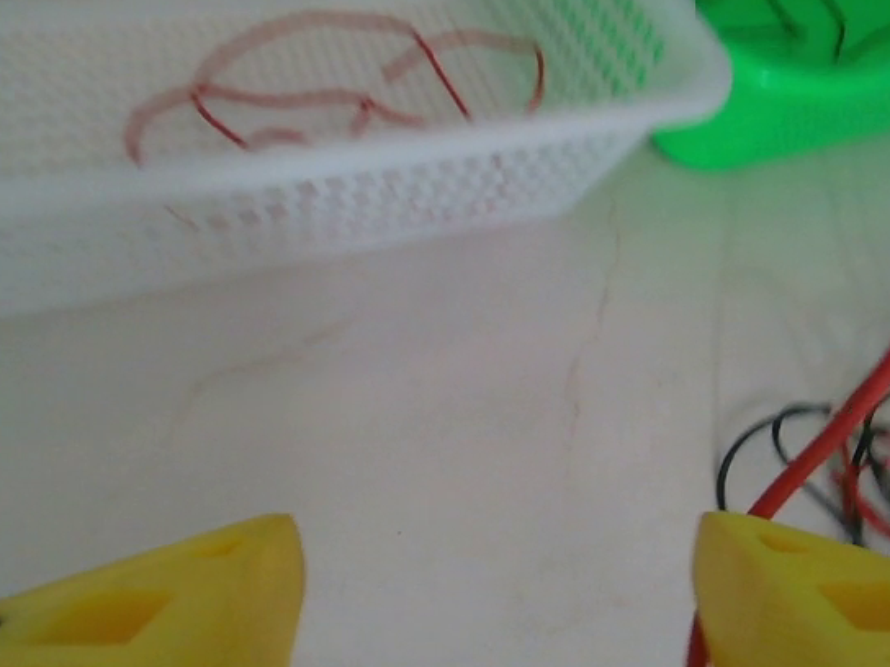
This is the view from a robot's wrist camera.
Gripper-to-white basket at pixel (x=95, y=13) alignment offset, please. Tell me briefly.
Just 218 mm to the left and 66 mm up.
